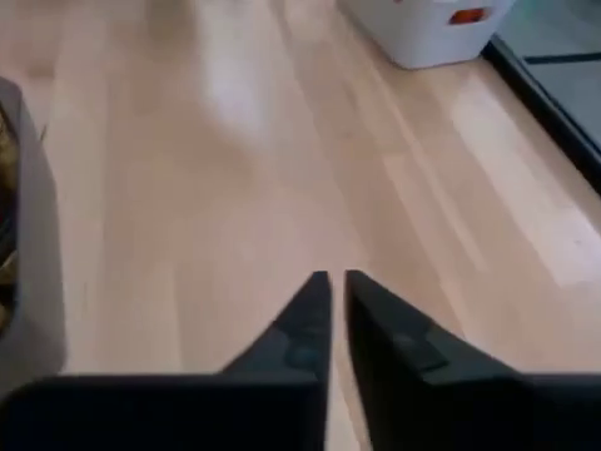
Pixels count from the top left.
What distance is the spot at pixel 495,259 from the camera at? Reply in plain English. From where the picture was taken, the spot at pixel 495,259 is about 32.5 cm away.
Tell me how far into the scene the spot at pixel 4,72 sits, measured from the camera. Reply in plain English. From the look of it, the spot at pixel 4,72 is 37.6 cm from the camera.
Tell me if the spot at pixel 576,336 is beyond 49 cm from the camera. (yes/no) No.
